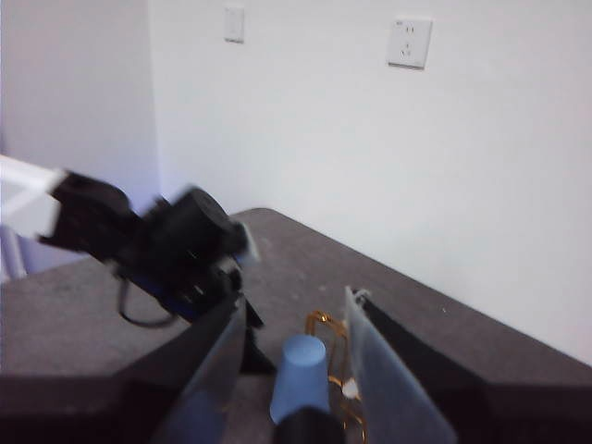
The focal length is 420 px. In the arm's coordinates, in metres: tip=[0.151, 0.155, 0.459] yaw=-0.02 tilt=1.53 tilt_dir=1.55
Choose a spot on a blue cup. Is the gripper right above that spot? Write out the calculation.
Blue cup: at (301, 379)
Going straight down, the gripper lands at: (285, 416)
Error right in the picture ≈ 0.037 m
Error up in the picture ≈ 0.284 m
Picture right, in the arm's axes = (cos(yaw), sin(yaw)) = (cos(-0.02), sin(-0.02)) = (1.000, -0.020)
Picture up, in the arm's axes = (-sin(yaw), cos(yaw)) = (0.020, 1.000)
Move = error right · picture right + error up · picture up = 0.037 · (1.000, -0.020) + 0.284 · (0.020, 1.000) = (0.043, 0.283) m
Goal = tip + move = (0.151, 0.155) + (0.043, 0.283) = (0.194, 0.438) m
Length of the move = √(0.043² + 0.283²) = 0.286 m
Lined up (within 0.02 m)? 0.286 ≥ 0.02, so no
